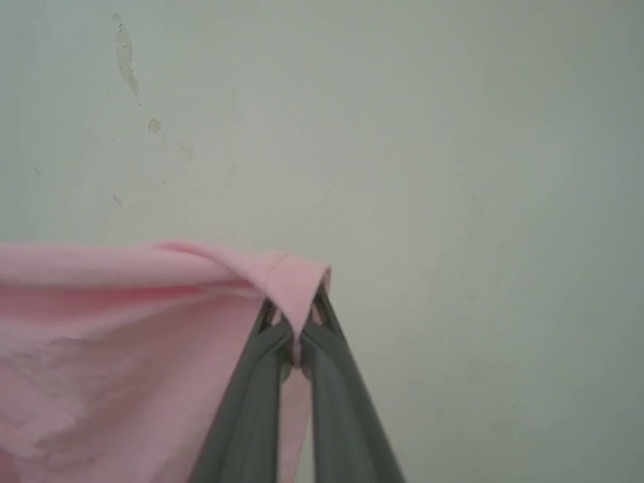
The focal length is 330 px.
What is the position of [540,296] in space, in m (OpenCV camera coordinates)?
(0.202, 0.051, 0.317)

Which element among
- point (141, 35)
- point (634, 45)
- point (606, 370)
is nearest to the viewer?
point (634, 45)

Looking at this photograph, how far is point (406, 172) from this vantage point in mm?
322

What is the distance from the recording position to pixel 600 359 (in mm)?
319

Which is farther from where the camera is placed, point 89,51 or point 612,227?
point 89,51

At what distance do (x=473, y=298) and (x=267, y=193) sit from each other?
231mm

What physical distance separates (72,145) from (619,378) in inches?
26.14

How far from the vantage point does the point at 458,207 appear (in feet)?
1.045

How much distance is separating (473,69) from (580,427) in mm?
360

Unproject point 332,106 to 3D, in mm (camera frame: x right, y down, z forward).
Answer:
(10, -134, 330)

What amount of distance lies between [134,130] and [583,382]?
55.3 cm

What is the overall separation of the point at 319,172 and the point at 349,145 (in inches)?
1.53

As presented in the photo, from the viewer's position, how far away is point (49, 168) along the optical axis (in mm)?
415

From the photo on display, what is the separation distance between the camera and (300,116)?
0.339 metres

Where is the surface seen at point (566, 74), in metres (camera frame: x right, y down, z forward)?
(0.210, -0.144, 0.290)

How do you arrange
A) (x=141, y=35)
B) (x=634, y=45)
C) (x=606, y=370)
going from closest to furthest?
1. (x=634, y=45)
2. (x=606, y=370)
3. (x=141, y=35)

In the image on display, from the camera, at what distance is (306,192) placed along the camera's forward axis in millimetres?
342

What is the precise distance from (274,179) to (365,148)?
0.100m

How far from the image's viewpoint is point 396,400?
1.167 feet

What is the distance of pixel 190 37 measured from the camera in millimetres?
357

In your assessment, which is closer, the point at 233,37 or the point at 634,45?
the point at 634,45

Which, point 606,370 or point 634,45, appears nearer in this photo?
point 634,45

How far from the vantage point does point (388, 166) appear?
32.4 centimetres
